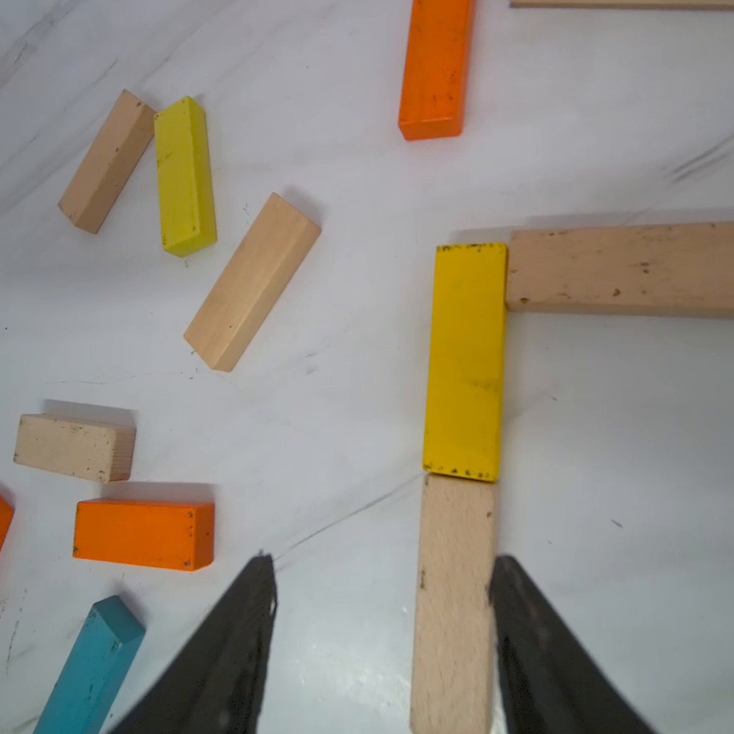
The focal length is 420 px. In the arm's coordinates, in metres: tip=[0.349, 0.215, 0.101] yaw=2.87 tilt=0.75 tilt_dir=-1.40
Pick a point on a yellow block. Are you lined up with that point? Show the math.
Yellow block: pixel (462, 447)
Where the gripper would land if it went straight down: (452, 524)
Gap right in the picture ~ 0.004 m
Gap up in the picture ~ 0.027 m
Picture right, in the arm's axes = (cos(yaw), sin(yaw)) = (cos(2.87), sin(2.87)) = (-0.963, 0.268)
Picture up, in the arm's axes = (-sin(yaw), cos(yaw)) = (-0.268, -0.963)
Move = gap right * picture right + gap up * picture up = 0.004 * (-0.963, 0.268) + 0.027 * (-0.268, -0.963) = (-0.011, -0.025) m
Target = tip + move = (0.349, 0.215) + (-0.011, -0.025) = (0.338, 0.190) m
Distance to move = sqrt((-0.011)**2 + (-0.025)**2) = 0.027 m
Lined up (within 0.02 m)? 0.027 >= 0.02, so no
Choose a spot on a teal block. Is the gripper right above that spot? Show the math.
Teal block: pixel (95, 666)
Where the gripper would land if it went straight down: (452, 524)
Gap right in the picture ~ -0.187 m
Gap up in the picture ~ -0.079 m
Picture right, in the arm's axes = (cos(yaw), sin(yaw)) = (cos(2.87), sin(2.87)) = (-0.963, 0.268)
Picture up, in the arm's axes = (-sin(yaw), cos(yaw)) = (-0.268, -0.963)
Move = gap right * picture right + gap up * picture up = -0.187 * (-0.963, 0.268) + (-0.079) * (-0.268, -0.963) = (0.201, 0.026) m
Target = tip + move = (0.349, 0.215) + (0.201, 0.026) = (0.550, 0.241) m
Distance to move = sqrt(0.201**2 + 0.026**2) = 0.203 m
Lined up (within 0.02 m)? 0.203 >= 0.02, so no
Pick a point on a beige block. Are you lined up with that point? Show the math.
Beige block: pixel (62, 445)
Where the gripper would land if it went straight down: (452, 524)
Gap right in the picture ~ -0.235 m
Gap up in the picture ~ 0.023 m
Picture right, in the arm's axes = (cos(yaw), sin(yaw)) = (cos(2.87), sin(2.87)) = (-0.963, 0.268)
Picture up, in the arm's axes = (-sin(yaw), cos(yaw)) = (-0.268, -0.963)
Move = gap right * picture right + gap up * picture up = -0.235 * (-0.963, 0.268) + 0.023 * (-0.268, -0.963) = (0.220, -0.085) m
Target = tip + move = (0.349, 0.215) + (0.220, -0.085) = (0.569, 0.130) m
Distance to move = sqrt(0.220**2 + (-0.085)**2) = 0.236 m
Lined up (within 0.02 m)? 0.236 >= 0.02, so no
